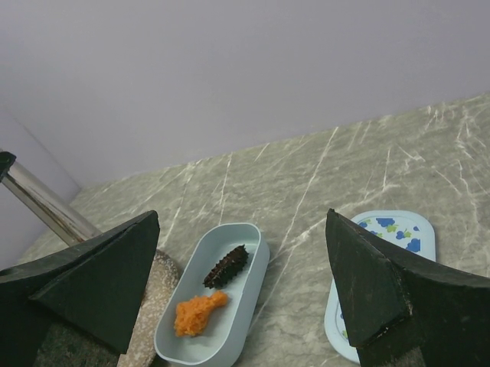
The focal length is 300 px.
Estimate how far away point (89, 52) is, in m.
0.629
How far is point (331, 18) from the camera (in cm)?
48.0
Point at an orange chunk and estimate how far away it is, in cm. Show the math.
Pixel: (194, 311)
Edges: (174, 324), (226, 303)
Size in pixels = sqrt((226 - 174)^2 + (324 - 303)^2) = 56 px
Real size ≈ 6.5 cm
Distance from the camera = focal length * real size / size in pixels = 300 * 6.5 / 56 = 34.8 cm
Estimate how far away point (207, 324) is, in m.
0.372
